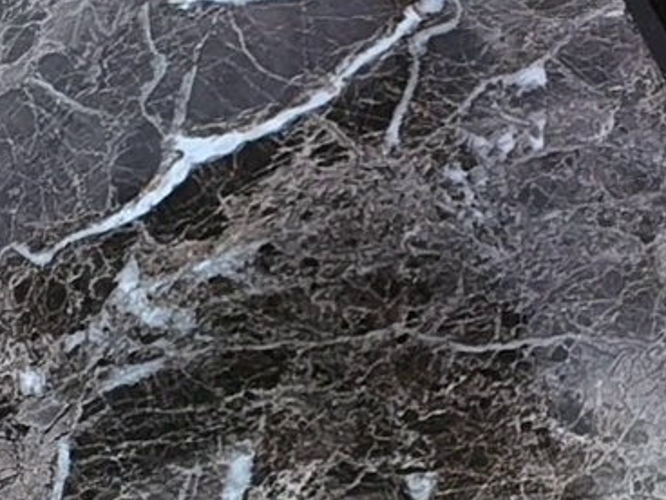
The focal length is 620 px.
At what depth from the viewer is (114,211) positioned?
0.162 metres

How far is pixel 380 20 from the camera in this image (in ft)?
0.517

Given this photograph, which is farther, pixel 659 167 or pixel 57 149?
pixel 57 149

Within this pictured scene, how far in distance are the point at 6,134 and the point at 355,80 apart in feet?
0.348

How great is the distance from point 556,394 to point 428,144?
69 mm

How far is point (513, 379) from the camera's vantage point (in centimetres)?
14.4

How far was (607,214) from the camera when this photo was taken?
5.70 inches

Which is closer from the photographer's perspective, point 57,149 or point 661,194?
point 661,194

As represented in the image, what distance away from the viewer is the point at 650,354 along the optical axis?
0.140 meters

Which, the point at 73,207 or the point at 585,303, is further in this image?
the point at 73,207

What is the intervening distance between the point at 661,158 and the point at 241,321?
0.116 meters

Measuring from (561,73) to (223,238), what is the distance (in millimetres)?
98

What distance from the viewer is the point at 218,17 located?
0.538 feet

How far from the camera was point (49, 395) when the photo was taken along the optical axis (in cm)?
15.9

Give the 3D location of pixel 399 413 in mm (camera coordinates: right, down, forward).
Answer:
(16, 39, 147)

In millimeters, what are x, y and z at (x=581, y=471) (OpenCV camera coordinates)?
(62, 53, 139)

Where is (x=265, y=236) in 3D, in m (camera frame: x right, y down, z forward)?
(-0.017, -0.003, 0.156)

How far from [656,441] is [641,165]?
2.72 inches

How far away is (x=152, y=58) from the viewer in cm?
16.5

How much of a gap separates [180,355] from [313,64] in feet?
0.275

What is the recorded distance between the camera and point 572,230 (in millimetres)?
146
